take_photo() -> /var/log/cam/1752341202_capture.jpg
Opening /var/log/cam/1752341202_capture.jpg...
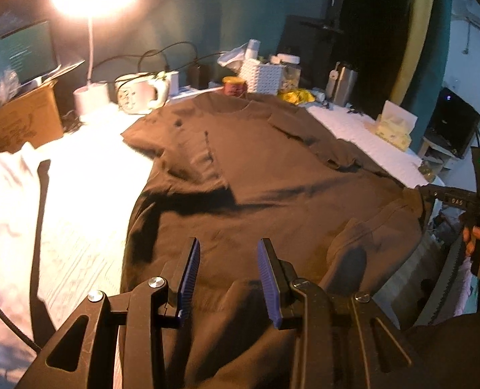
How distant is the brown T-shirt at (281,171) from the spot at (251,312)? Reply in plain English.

~21.7 cm

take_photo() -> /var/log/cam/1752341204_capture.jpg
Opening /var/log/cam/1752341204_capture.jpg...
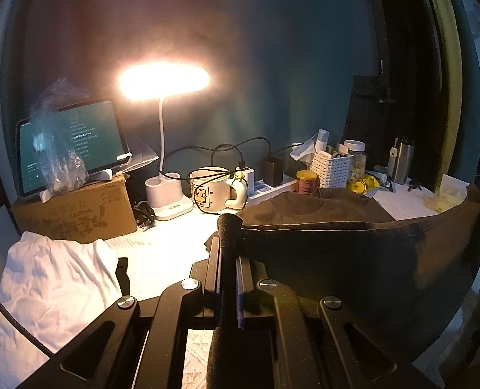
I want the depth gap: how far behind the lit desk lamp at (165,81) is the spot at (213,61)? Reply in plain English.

Estimated 7.7 cm.

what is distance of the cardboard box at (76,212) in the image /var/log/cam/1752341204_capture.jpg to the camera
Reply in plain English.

29.5 cm, roughly.

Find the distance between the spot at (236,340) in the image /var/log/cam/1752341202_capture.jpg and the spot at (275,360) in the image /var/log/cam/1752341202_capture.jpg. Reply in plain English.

Close to 3.7 cm.

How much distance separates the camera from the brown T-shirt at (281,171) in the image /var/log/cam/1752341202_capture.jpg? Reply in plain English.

Depth: 31.4 cm.

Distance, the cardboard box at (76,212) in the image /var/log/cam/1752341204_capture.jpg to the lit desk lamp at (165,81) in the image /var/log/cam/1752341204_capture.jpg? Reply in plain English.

They're about 28.6 cm apart.

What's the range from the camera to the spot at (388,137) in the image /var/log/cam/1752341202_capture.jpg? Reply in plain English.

Approximately 49.0 cm.

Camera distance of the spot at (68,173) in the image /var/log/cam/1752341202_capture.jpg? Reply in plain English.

Roughly 24.2 cm from the viewpoint.

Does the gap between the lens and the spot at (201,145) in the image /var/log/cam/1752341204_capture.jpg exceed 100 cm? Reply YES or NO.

NO.

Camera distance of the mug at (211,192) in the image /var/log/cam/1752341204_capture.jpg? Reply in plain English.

Depth: 46.0 cm.

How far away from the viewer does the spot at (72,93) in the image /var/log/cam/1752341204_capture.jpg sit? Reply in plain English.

The spot at (72,93) in the image /var/log/cam/1752341204_capture.jpg sits about 30.5 cm away.

